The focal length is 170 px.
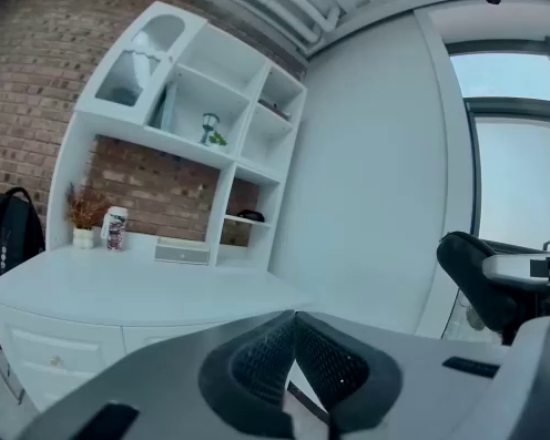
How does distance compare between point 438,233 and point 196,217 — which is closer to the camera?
point 438,233

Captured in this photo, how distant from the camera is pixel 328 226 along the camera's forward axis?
838 millimetres

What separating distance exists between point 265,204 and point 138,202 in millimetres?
698

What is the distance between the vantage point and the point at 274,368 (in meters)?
0.074

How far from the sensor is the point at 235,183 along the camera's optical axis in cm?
107.5

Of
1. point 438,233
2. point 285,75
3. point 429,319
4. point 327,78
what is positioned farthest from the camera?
point 327,78

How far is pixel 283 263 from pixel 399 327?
73.6 centimetres

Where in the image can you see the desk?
[136,282]

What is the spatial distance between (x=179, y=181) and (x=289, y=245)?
754 mm

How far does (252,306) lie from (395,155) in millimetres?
845

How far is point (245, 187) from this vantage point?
1.121 meters

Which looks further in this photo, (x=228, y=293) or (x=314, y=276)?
(x=314, y=276)

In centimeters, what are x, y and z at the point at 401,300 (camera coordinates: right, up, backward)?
(48.1, -30.9, -49.2)

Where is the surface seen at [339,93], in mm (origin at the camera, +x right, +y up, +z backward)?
(420, 874, -945)

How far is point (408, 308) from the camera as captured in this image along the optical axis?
1.521 feet

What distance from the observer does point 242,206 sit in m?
1.122

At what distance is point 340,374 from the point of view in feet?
0.177

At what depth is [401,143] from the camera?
0.598 metres
